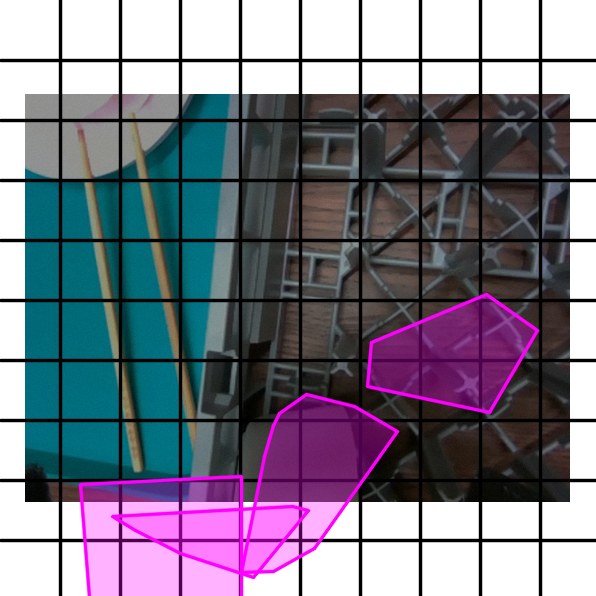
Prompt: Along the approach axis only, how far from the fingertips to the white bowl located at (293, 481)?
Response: 0.060 metres.

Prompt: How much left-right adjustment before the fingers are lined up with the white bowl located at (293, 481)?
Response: 0.015 metres right.

